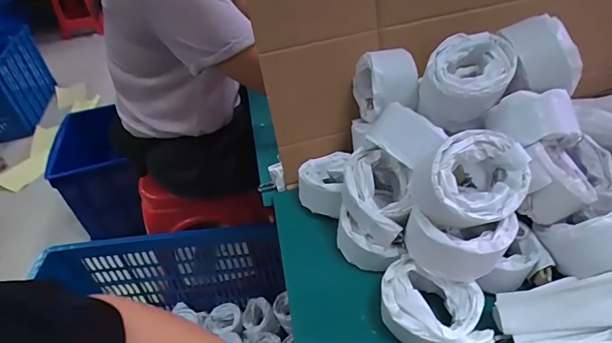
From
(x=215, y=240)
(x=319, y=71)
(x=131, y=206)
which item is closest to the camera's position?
(x=319, y=71)

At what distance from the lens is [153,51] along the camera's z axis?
0.778 meters

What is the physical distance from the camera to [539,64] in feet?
1.439

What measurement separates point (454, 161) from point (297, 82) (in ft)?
0.844

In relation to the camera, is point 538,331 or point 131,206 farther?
point 131,206

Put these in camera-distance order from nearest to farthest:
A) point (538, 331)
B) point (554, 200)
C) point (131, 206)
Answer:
point (538, 331) < point (554, 200) < point (131, 206)

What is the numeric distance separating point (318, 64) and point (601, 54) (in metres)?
0.459

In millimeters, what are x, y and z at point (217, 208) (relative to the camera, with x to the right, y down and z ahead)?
(-228, 96, 1034)

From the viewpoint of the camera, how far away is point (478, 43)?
45.4 cm

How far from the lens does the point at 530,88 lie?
0.440m

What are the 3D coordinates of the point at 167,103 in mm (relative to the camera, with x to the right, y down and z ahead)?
(-289, -143, 842)

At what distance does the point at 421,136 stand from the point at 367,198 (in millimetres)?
88

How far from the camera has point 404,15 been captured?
0.541m

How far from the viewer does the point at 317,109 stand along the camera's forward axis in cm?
59.6

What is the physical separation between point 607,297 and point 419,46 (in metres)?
0.391

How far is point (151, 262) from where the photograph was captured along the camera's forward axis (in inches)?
42.00

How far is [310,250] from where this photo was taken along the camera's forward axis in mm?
537

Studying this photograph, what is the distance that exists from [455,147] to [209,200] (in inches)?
29.54

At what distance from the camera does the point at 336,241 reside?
51.3 centimetres

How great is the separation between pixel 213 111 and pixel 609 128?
2.174 ft

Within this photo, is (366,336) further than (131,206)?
No

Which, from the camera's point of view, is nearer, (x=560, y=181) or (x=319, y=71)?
(x=560, y=181)

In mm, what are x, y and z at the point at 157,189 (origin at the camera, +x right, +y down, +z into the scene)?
(-374, 46, 1014)
